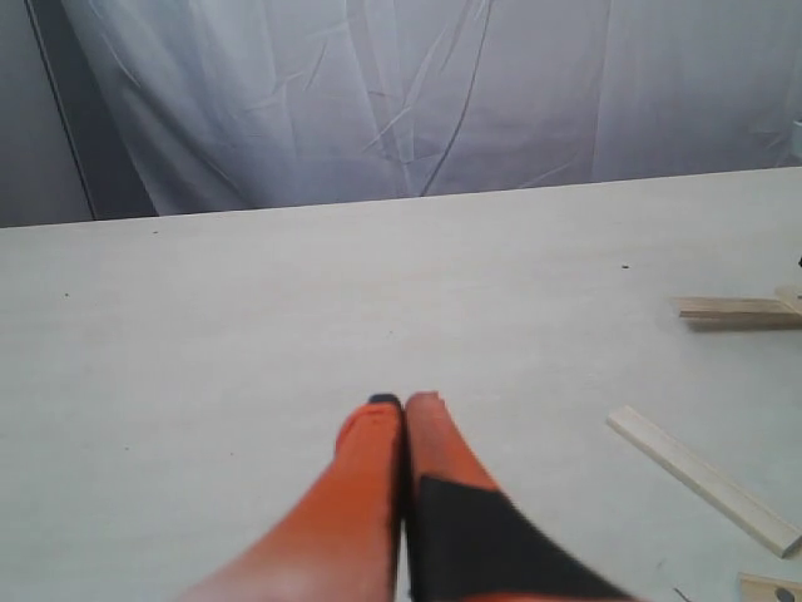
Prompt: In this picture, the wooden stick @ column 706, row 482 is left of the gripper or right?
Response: right

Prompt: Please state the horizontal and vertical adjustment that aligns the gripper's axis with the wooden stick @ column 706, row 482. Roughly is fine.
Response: 17 cm right, 15 cm down

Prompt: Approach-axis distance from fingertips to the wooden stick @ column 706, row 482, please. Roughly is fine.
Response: 18 cm

